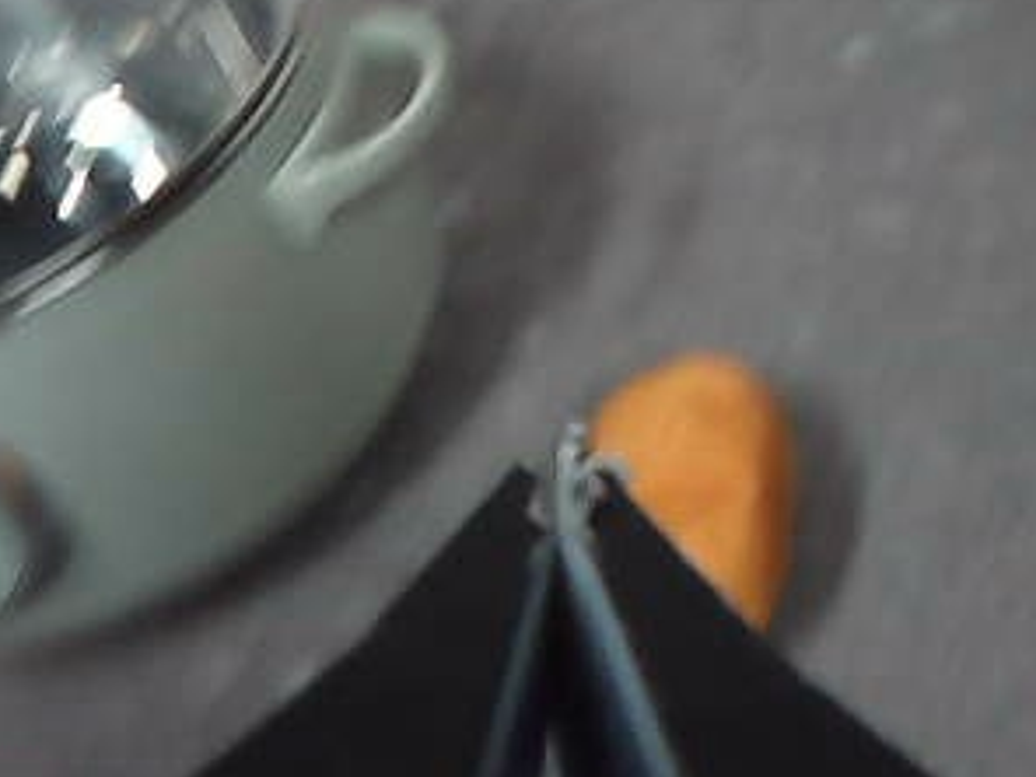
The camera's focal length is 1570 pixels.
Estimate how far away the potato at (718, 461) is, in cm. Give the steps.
True span ≈ 6.0 cm
Edge pixels: (644, 371), (792, 549)
Span in the image = √((792 - 644)² + (549 - 371)²) = 231 px
Distance = focal length · true span / span in the image = 1570 · 6.0 / 231 = 40.8 cm
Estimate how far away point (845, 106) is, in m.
0.557
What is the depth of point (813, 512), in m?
0.439
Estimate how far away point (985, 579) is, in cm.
41.2
